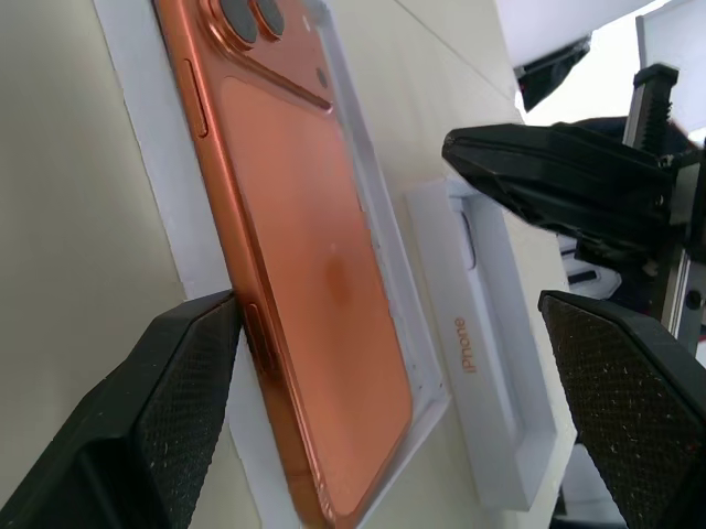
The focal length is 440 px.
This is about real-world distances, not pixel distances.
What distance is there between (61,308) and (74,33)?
0.067 meters

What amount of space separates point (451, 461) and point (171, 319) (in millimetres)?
213

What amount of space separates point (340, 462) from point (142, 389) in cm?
5.9

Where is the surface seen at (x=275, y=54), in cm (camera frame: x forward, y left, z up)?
(13.0, 2.3, 6.3)

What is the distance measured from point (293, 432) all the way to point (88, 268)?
0.059 metres

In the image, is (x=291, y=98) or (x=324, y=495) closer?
(x=324, y=495)

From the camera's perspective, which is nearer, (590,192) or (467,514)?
(590,192)

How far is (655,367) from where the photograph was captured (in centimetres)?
6.4

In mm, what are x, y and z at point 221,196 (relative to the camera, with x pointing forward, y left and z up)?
(96, 29, 15)

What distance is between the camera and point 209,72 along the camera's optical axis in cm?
10.1

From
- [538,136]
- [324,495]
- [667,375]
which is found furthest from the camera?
[538,136]

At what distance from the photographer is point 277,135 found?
11.9 cm

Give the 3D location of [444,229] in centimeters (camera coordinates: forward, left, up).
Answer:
(25.8, -5.3, 2.2)

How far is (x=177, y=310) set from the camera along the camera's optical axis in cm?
7.9

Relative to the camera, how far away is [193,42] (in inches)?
3.87

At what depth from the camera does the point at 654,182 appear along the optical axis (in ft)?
0.486

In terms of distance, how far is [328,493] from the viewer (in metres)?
0.097

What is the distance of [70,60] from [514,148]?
122mm

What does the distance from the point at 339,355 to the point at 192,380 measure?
0.172 feet

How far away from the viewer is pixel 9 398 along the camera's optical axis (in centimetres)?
8.3

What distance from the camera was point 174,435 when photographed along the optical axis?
0.066 metres

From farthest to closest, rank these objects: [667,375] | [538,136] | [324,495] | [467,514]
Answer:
[467,514], [538,136], [324,495], [667,375]
